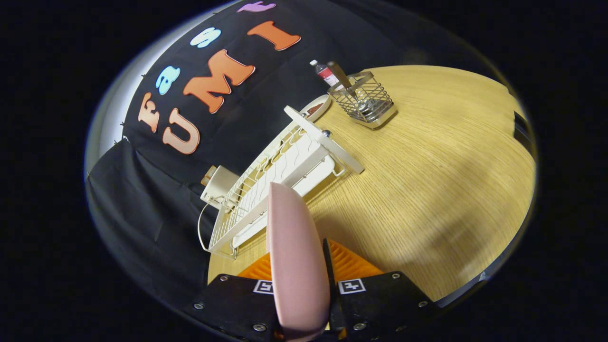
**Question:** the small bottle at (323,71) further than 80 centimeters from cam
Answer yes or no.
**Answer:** No.

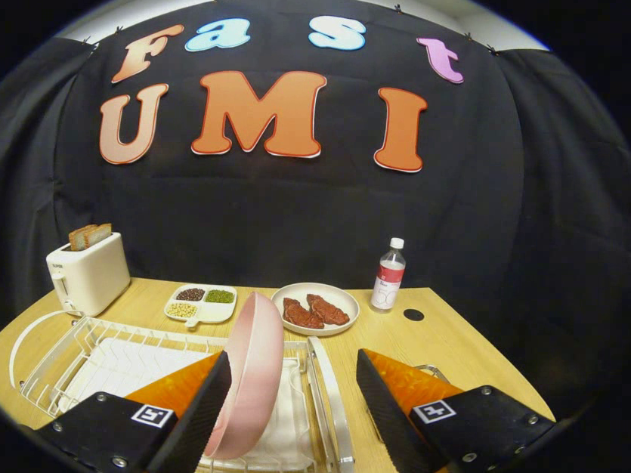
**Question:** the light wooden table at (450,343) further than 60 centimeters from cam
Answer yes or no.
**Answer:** No.

